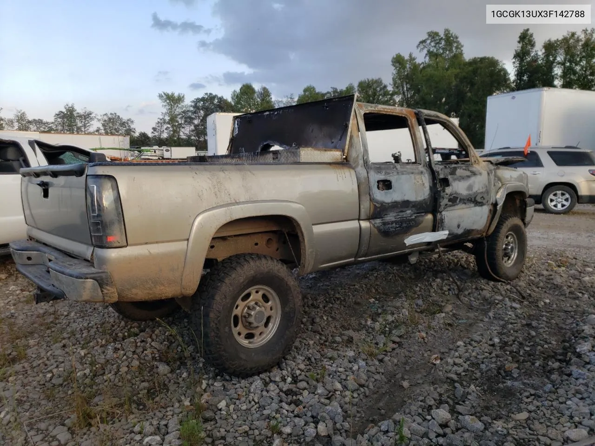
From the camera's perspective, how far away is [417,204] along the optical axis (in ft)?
12.6

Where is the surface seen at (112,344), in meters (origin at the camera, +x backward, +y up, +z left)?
(-3.51, -0.99, 1.52)

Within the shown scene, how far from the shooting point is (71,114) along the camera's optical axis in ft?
217

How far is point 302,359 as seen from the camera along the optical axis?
126 inches

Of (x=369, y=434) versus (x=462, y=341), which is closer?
(x=369, y=434)

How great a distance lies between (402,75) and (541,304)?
50578 millimetres

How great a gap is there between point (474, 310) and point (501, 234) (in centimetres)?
106

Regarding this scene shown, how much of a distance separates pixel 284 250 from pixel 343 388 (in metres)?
1.16

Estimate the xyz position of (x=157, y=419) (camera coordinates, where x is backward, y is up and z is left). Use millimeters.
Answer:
(-2479, -1139, 810)

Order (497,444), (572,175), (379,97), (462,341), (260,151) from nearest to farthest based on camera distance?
(497,444)
(462,341)
(260,151)
(572,175)
(379,97)

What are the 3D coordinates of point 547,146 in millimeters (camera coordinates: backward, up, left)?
(-12953, 2332, -7575)

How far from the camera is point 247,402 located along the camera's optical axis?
2.68 m

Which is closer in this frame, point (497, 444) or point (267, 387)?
point (497, 444)

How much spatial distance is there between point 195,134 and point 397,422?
2742 inches

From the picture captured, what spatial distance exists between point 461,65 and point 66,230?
167 ft

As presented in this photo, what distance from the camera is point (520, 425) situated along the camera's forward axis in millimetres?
2420

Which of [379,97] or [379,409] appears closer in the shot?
[379,409]

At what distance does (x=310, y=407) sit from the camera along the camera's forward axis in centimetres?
262

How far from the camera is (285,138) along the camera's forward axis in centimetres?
427

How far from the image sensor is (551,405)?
8.54 ft

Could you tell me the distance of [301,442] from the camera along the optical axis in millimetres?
2338

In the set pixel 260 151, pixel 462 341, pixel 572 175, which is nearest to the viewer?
pixel 462 341

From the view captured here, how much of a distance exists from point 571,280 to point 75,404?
16.9ft
